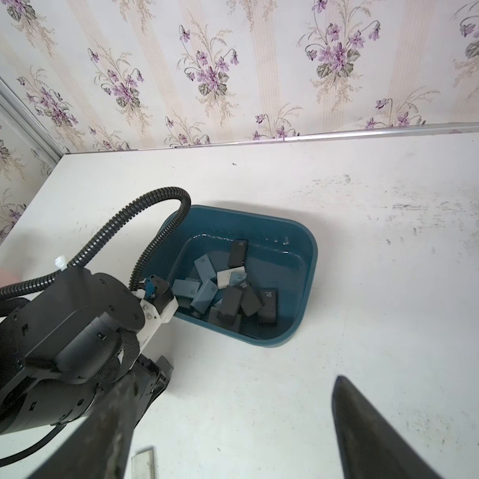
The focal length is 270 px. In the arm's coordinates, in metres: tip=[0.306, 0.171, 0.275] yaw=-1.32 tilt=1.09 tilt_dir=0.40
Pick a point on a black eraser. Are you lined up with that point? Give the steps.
Black eraser: pixel (249, 301)
Going straight down, the gripper lands at: (293, 425)
Error right in the image ≈ -0.040 m
Error up in the image ≈ 0.133 m
Image right, in the arm's axes = (cos(yaw), sin(yaw)) = (cos(-1.32), sin(-1.32)) = (0.248, -0.969)
Image up, in the arm's axes = (-sin(yaw), cos(yaw)) = (0.969, 0.248)
Move = error right × image right + error up × image up = -0.040 × (0.248, -0.969) + 0.133 × (0.969, 0.248) = (0.119, 0.072) m
Target = tip + move = (0.306, 0.171) + (0.119, 0.072) = (0.425, 0.243) m
Length of the move = √(0.119² + 0.072²) = 0.139 m
Lined up (within 0.02 m)? 0.139 ≥ 0.02, so no
